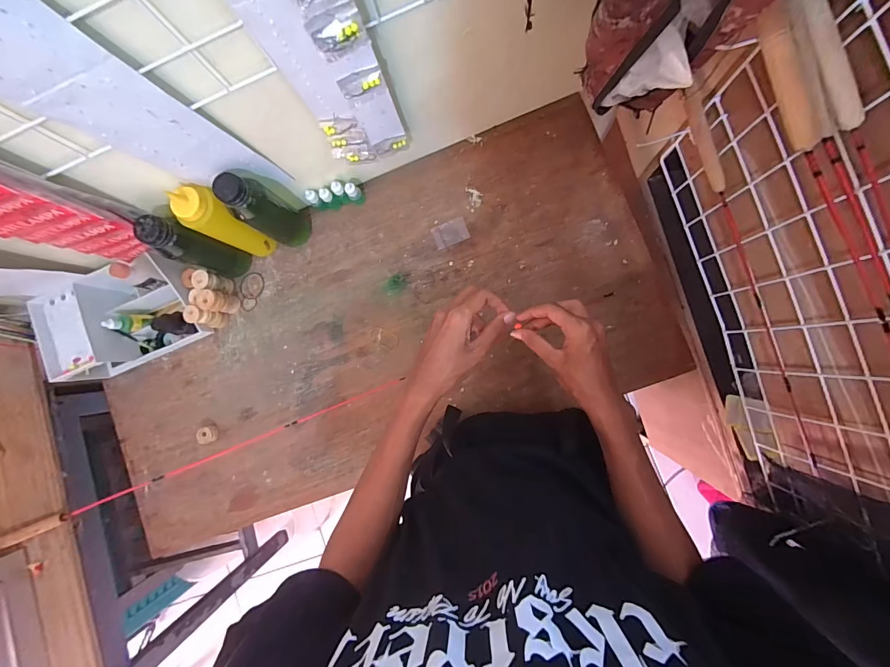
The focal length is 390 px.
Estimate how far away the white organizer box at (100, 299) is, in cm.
68.5
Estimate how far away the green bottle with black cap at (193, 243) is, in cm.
62.2
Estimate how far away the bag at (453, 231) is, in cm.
67.0
